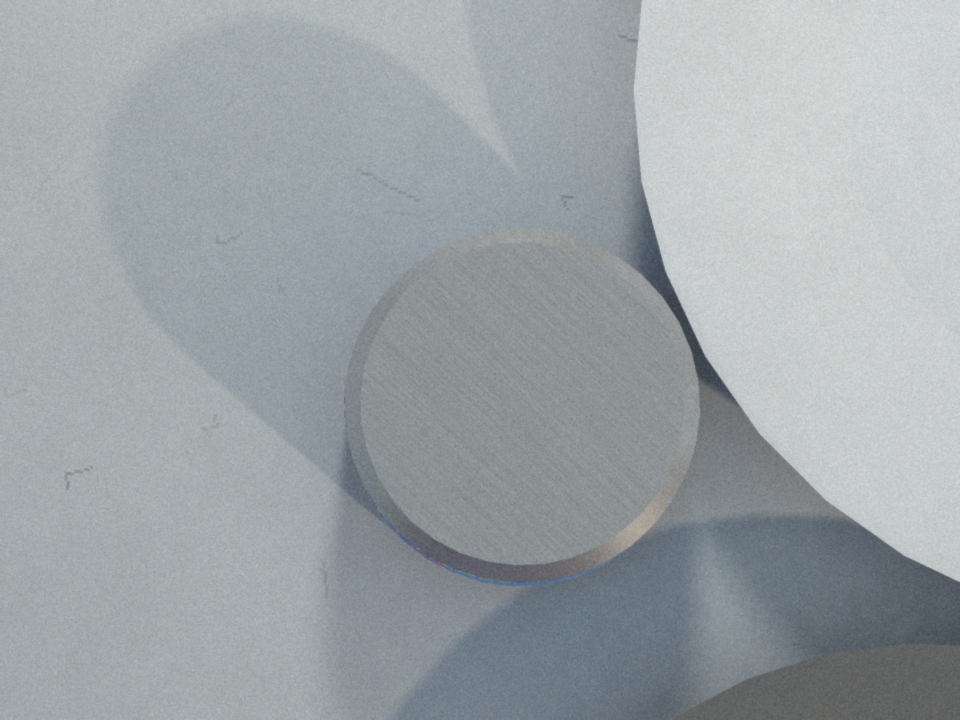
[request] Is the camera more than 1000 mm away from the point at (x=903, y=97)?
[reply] nope
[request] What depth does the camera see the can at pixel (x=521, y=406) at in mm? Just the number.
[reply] 673
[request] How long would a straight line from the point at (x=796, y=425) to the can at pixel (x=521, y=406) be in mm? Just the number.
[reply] 68
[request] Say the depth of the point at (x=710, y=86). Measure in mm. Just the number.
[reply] 700
